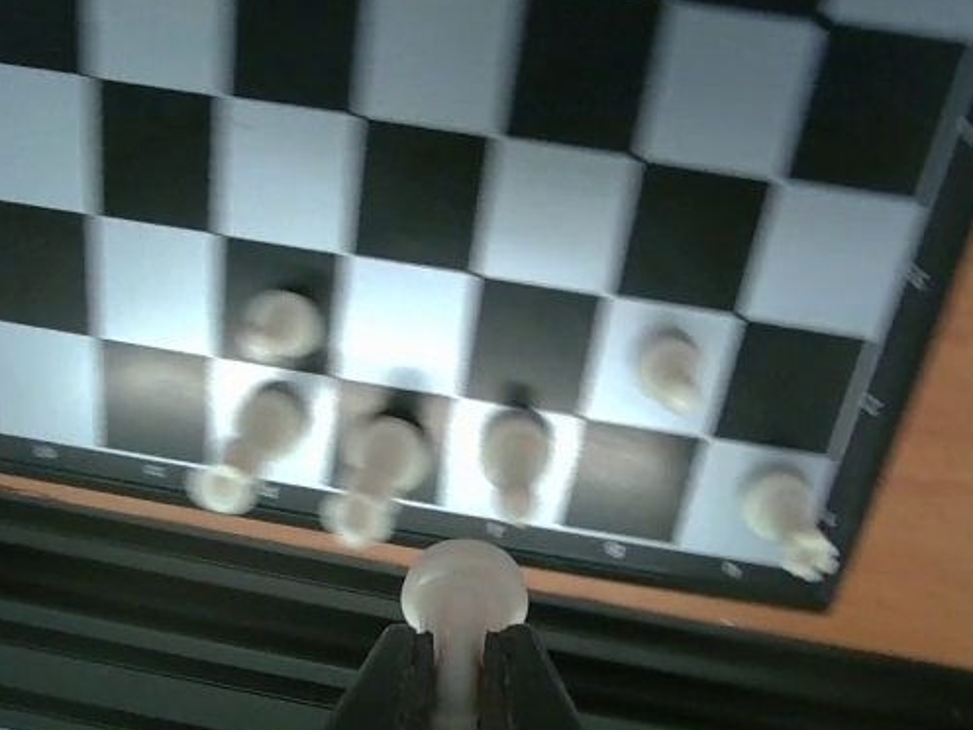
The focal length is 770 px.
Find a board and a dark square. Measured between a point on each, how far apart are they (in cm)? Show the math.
Board: at (524, 152), depth ≈ 17.2 cm
Dark square: at (585, 36), depth ≈ 16.2 cm
Gap across the image ≈ 2.5 cm
Depth gap = 17.2 - 16.2 = 1.0 cm
Distance = √(gap across the image² + depth gap²) = √(2.5² + 1.0²) = 2.7 cm
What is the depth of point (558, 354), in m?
0.188
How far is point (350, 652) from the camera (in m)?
0.242
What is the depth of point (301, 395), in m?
0.198
